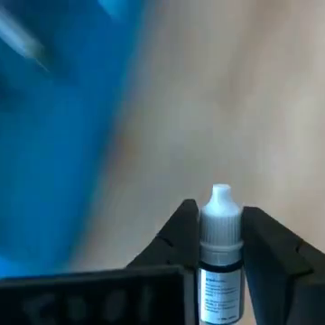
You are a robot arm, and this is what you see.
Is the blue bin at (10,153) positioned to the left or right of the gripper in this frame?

left

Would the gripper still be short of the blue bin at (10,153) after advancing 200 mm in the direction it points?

Nope

